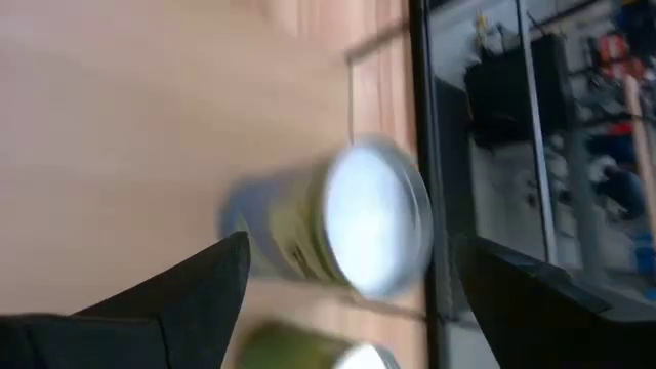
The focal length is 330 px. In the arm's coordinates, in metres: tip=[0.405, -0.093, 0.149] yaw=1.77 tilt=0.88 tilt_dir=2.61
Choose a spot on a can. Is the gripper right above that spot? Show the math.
Can: pixel (281, 346)
Spot straight below the gripper: (221, 255)
Offset right in the image ≈ 0.042 m
Offset up in the image ≈ -0.055 m
Image right, in the arm's axes = (cos(yaw), sin(yaw)) = (cos(1.77), sin(1.77)) = (-0.198, 0.980)
Image up, in the arm's axes = (-sin(yaw), cos(yaw)) = (-0.980, -0.198)
Move = offset right · image right + offset up · image up = 0.042 · (-0.198, 0.980) + (-0.055) · (-0.980, -0.198) = (0.046, 0.052) m
Target = tip + move = (0.405, -0.093) + (0.046, 0.052) = (0.451, -0.041) m
Distance to move = √(0.046² + 0.052²) = 0.069 m
Lined up (within 0.02 m)? 0.069 ≥ 0.02, so no
